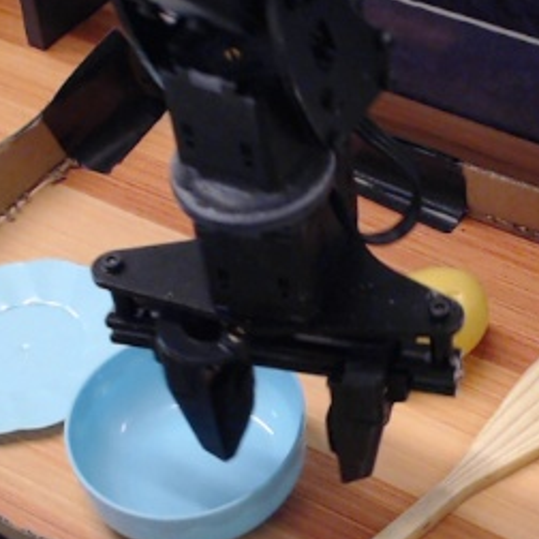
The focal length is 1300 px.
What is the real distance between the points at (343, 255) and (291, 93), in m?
0.085
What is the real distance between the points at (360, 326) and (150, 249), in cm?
6.5
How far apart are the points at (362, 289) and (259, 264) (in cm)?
3.4
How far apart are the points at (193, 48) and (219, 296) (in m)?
0.072
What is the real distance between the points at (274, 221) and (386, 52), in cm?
4.8
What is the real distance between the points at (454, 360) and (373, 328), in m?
0.028
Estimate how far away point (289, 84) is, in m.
0.273
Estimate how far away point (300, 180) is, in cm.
30.8
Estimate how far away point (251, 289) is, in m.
0.330
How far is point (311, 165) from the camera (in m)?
0.310
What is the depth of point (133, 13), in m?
0.283
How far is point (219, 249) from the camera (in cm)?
32.1
